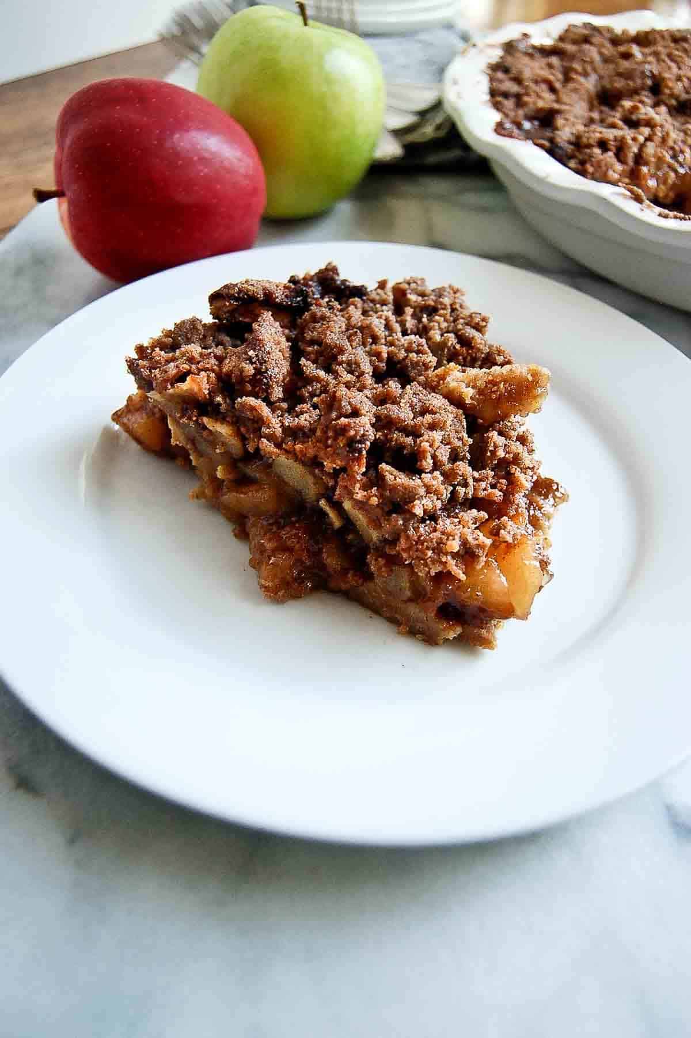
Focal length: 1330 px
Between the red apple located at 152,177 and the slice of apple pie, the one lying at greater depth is the red apple.
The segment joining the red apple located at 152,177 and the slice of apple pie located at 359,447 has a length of 0.151 m.
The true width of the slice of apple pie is 0.101 m.
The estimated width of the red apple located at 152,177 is 0.075 m.
